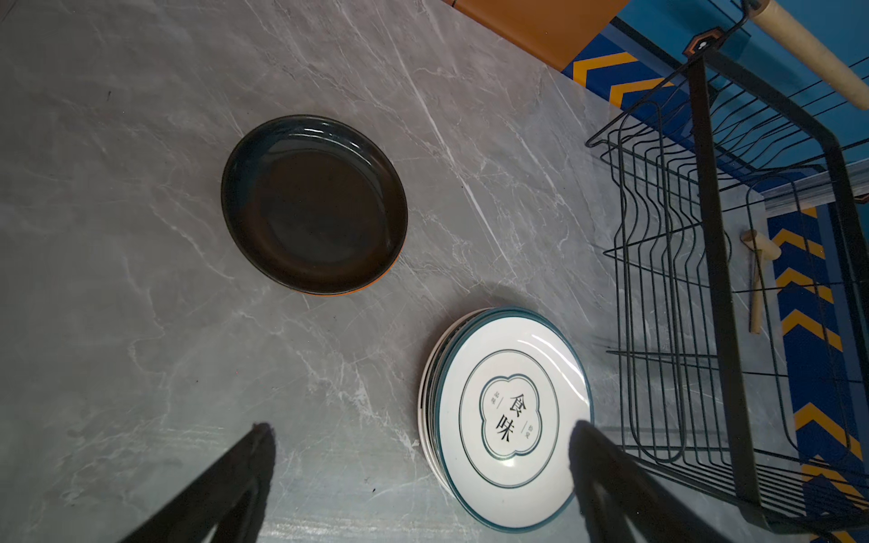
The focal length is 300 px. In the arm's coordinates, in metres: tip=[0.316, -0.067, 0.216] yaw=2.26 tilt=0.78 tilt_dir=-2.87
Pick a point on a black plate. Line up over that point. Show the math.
Black plate: at (312, 191)
Going straight down, the gripper lands at: (337, 378)
Gap right in the image ≈ -0.035 m
Gap up in the image ≈ 0.153 m
Image right, in the arm's axes = (cos(yaw), sin(yaw)) = (cos(2.26), sin(2.26)) = (-0.636, 0.772)
Image up, in the arm's axes = (-sin(yaw), cos(yaw)) = (-0.772, -0.636)
Move = gap right · image right + gap up · image up = -0.035 · (-0.636, 0.772) + 0.153 · (-0.772, -0.636) = (-0.096, -0.124) m
Goal = tip + move = (0.316, -0.067) + (-0.096, -0.124) = (0.220, -0.191) m
Length of the move = √((-0.096)² + (-0.124)²) = 0.157 m
Lined up to begin with (within 0.02 m)? 0.157 ≥ 0.02, so no
